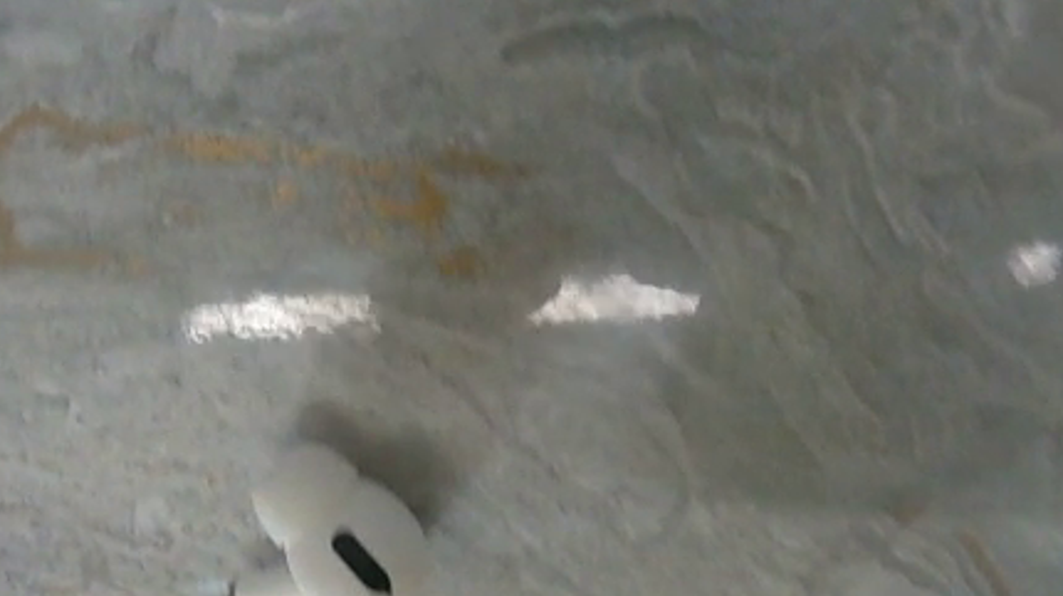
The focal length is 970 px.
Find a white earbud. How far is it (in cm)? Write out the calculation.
Pixel: (327, 547)
Endpoints: (263, 533), (426, 541)
Size in pixels = √((426 - 263)² + (541 - 533)²) = 163 px
Physical size ≈ 1.9 cm
Distance = focal length · physical size / size in pixels = 970 · 1.9 / 163 = 11.3 cm
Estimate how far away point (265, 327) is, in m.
0.11
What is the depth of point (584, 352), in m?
0.10
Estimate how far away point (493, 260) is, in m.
0.10
